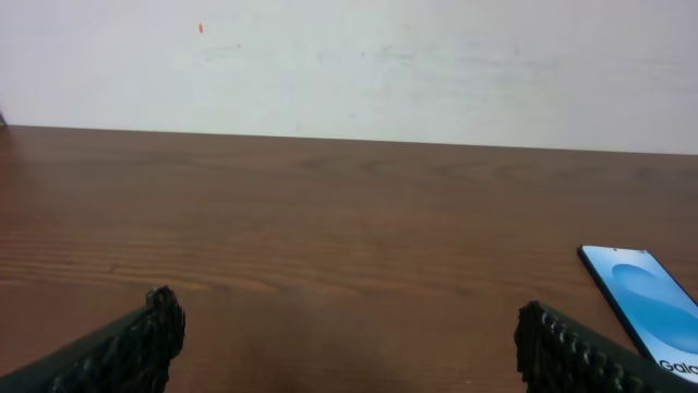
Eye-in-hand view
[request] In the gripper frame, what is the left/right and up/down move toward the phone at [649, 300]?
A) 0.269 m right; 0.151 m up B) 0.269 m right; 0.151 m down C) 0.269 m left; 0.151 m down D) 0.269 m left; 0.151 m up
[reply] B
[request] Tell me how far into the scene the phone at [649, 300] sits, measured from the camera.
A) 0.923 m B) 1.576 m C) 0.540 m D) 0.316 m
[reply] D
